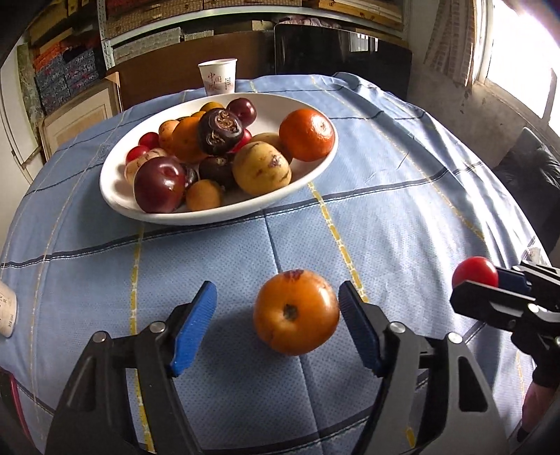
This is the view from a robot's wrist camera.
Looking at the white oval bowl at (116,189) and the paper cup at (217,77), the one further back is the paper cup.
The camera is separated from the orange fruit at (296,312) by 3.7 inches.
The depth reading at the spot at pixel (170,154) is 7.3 inches.
